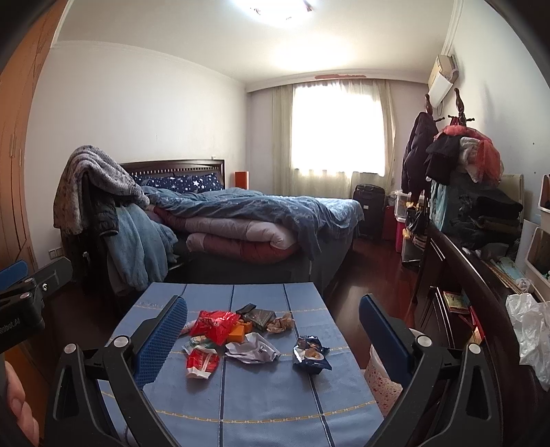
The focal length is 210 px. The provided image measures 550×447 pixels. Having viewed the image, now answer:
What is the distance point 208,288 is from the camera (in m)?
0.655

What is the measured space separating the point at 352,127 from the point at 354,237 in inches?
69.74

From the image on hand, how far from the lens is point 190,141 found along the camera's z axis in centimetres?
256.5

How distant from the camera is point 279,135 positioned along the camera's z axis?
3319 mm

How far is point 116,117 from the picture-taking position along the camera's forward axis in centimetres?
152.6

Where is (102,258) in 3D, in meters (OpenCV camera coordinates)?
(-0.691, 0.090, 0.653)

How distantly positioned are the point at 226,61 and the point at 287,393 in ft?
11.574

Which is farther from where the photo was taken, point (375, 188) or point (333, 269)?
point (375, 188)

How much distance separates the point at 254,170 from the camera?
3.702 metres

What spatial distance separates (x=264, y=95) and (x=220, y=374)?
4077 millimetres

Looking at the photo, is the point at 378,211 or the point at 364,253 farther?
the point at 378,211

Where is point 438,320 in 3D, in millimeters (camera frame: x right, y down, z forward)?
(766, 387, 682)

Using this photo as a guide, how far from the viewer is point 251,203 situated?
865 mm

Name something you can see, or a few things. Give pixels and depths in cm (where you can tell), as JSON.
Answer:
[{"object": "flowered liner", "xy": [382, 375]}, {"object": "small red wrapper", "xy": [201, 363], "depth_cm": 33.1}, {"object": "white plastic bag", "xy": [529, 330]}, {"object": "white paper", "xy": [253, 349], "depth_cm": 39.1}, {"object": "dark wrapper", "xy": [258, 315], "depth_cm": 49.7}, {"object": "blue snack bag", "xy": [311, 352], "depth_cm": 34.1}]

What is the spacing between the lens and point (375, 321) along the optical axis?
0.088m

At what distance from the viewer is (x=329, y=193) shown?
10.462ft

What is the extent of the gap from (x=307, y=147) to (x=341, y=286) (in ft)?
7.888
